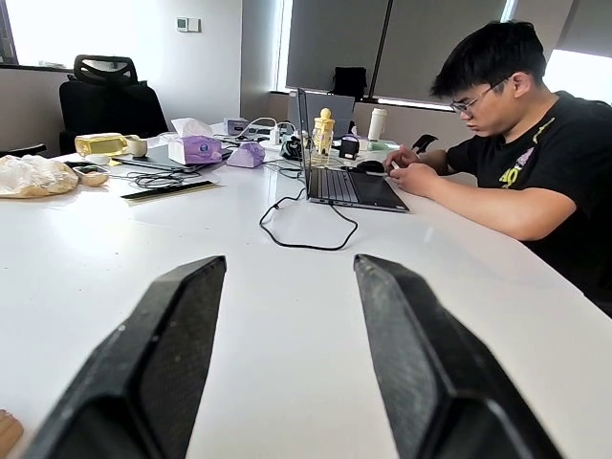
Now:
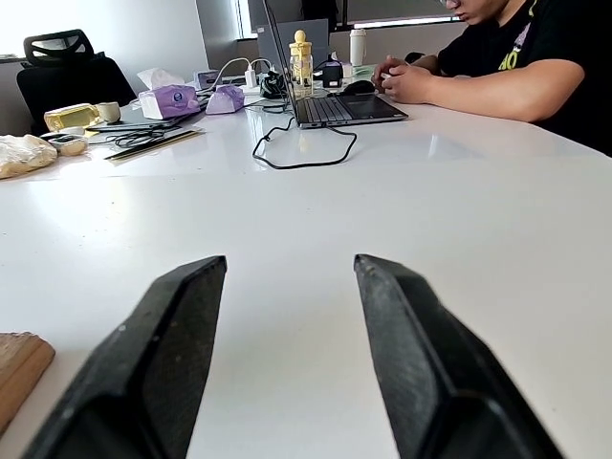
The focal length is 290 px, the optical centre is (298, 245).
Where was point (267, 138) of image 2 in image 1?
[276, 206]
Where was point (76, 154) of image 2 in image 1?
[96, 185]
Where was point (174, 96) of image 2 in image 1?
[201, 146]
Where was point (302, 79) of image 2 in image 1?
[320, 149]
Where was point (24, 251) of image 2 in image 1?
[21, 293]
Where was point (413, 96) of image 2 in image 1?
[417, 189]
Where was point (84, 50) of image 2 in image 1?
[129, 76]
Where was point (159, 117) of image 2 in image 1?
[182, 162]
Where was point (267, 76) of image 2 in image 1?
[289, 139]
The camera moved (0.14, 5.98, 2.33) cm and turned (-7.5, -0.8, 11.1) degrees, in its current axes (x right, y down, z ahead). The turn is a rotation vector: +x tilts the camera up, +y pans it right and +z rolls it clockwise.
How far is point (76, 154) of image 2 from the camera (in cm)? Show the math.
Same point in image 1: (96, 185)
Lens distortion: small
Corrected for the turn = (96, 185) rotated by (7.5, 0.8, -11.1) degrees = (85, 186)
Disparity in y = 186 − 154 = 32 px
Pixels from centre = 186 − 245 = -59 px
Depth = (focal length × move down − pixels from centre × move ahead) ÷ disparity = (290 × 5.98 − (-59) × 2.33) ÷ 32 = (1734.2 − (-137.47)) ÷ 32 = 1871.67 ÷ 32 = 58.5 cm
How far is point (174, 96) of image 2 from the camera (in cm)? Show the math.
Same point in image 1: (201, 146)
Lens distortion: small
Corrected for the turn = (201, 146) rotated by (7.5, 0.8, -11.1) degrees = (179, 124)
Disparity in y = 124 − 96 = 28 px
Pixels from centre = 124 − 245 = -121 px
Depth = (focal length × move down − pixels from centre × move ahead) ÷ disparity = (290 × 5.98 − (-121) × 2.33) ÷ 28 = (1734.2 − (-281.93)) ÷ 28 = 2016.13 ÷ 28 = 72.0 cm
